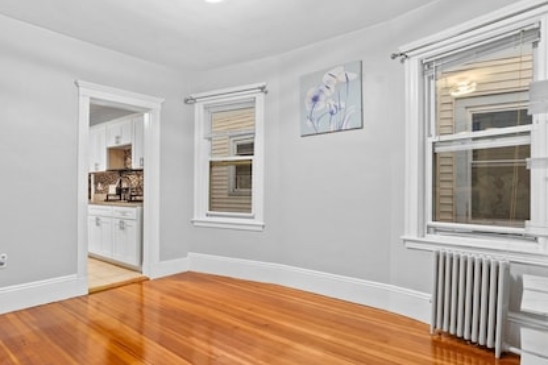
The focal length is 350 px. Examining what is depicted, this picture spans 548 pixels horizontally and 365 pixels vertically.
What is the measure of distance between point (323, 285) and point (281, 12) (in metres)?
2.71

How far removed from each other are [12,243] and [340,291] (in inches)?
125

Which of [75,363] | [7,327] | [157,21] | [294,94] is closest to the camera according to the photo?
[75,363]

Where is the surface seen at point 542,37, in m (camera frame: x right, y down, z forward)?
(1.74, -0.97, 2.67)

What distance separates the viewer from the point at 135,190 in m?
5.44

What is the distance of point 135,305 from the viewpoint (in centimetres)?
321

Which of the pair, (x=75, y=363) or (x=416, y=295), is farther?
(x=416, y=295)

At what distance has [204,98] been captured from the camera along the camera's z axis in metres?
4.52

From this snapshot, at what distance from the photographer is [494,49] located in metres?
2.97

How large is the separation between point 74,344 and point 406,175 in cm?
302

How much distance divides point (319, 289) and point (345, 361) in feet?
4.72

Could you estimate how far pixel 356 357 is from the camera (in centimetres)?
248

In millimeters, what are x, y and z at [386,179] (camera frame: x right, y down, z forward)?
(1004, -25, 3478)

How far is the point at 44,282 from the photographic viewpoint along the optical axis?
306 cm

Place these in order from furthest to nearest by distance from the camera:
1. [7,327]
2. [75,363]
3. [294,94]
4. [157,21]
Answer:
[294,94] > [157,21] > [7,327] > [75,363]

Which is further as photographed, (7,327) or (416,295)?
(416,295)

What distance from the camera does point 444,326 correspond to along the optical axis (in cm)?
284

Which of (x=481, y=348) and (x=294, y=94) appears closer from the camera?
(x=481, y=348)

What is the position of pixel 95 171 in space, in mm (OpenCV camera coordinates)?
(-3284, -196, 5971)

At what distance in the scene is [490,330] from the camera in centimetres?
266

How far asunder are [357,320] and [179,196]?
8.44 ft

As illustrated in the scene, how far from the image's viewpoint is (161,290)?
370cm

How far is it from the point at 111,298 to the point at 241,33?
9.86 feet
